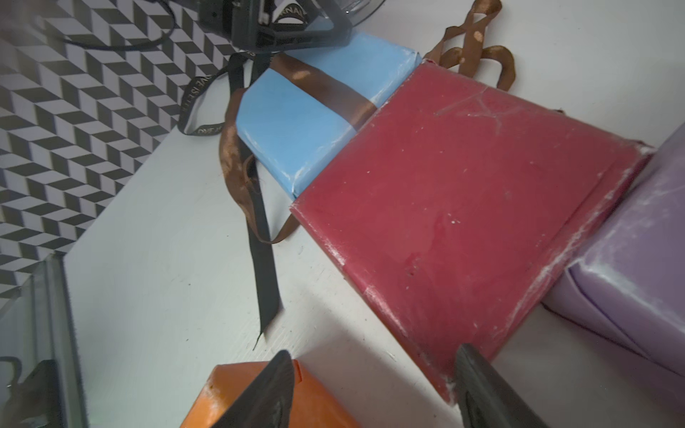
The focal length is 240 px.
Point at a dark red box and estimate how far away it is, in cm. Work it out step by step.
Position in the image: (462, 207)
Edge pixels: (369, 306), (549, 109)
Span in the image = sqrt((549 - 369)^2 + (306 - 109)^2) = 267 px
Actual span: about 13.5 cm
Distance from the camera = focal length * actual span / span in the image = 240 * 13.5 / 267 = 12.1 cm
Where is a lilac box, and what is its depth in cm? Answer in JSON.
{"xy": [637, 259], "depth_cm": 9.0}
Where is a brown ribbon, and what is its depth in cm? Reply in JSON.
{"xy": [325, 91], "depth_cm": 18.8}
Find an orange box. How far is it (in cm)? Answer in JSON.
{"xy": [325, 403], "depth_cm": 16.2}
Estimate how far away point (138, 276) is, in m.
0.317
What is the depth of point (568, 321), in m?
0.150
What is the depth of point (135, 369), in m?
0.261
